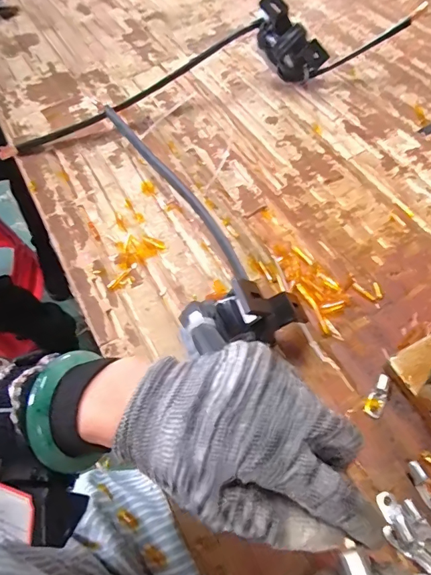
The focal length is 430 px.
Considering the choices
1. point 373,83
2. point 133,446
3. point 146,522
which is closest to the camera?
point 133,446

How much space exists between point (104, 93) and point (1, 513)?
0.54 metres

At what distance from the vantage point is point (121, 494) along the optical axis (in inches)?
16.13

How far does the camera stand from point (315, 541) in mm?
174

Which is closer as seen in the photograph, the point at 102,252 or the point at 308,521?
the point at 308,521

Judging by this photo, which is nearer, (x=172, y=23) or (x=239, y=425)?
(x=239, y=425)

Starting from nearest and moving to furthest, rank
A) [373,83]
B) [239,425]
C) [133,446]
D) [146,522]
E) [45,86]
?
[239,425] < [133,446] < [146,522] < [373,83] < [45,86]

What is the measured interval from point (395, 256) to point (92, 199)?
1.075ft

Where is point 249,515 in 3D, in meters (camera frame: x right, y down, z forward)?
(0.015, 0.097, 0.179)

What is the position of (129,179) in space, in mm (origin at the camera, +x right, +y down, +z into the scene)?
(-97, -123, 498)

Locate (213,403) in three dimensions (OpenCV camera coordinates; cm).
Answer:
(-0.1, 5.1, 18.8)

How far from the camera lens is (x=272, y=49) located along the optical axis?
0.54 metres

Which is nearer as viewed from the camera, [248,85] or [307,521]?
[307,521]

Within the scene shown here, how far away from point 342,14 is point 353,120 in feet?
0.90

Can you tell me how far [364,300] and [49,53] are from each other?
25.09 inches

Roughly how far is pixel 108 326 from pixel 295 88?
40.3 cm

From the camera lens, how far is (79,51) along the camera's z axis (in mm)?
707

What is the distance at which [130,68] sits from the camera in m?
0.64

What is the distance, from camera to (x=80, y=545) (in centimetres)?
37.6

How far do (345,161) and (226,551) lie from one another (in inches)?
15.51

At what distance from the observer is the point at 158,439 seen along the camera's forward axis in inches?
7.65

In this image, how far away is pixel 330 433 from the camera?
18.7cm

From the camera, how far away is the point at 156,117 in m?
0.56
